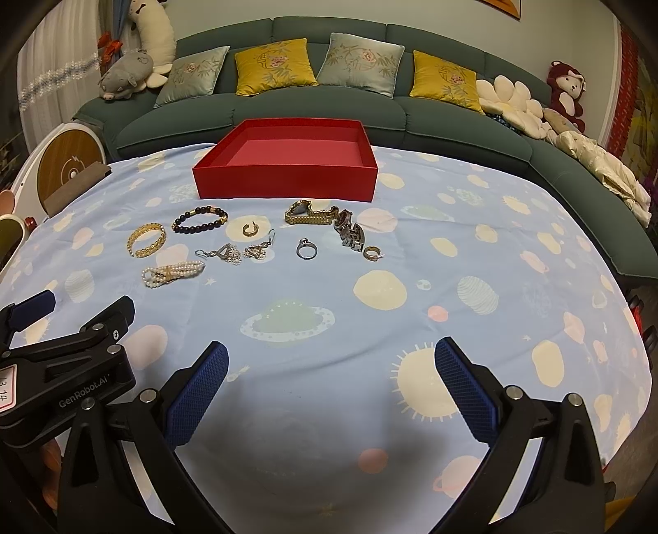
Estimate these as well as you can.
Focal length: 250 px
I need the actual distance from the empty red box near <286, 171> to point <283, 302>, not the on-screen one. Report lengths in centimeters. 16.3 centimeters
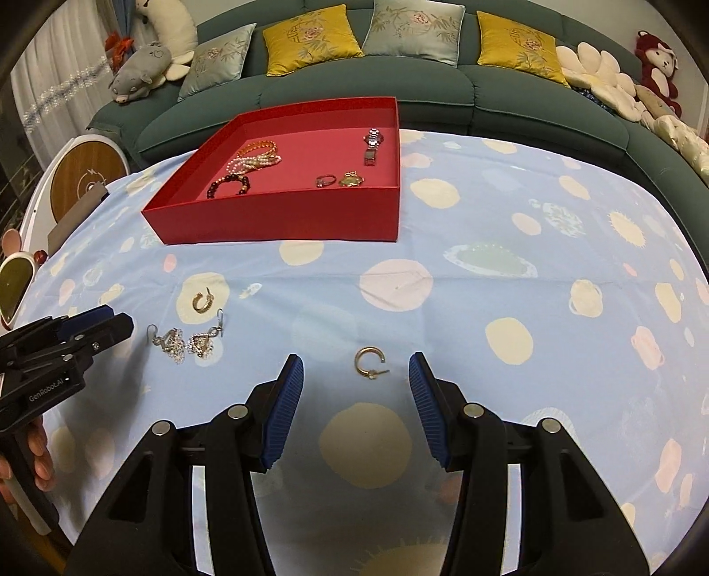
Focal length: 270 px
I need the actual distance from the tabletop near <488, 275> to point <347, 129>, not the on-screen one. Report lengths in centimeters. 29.1 centimeters
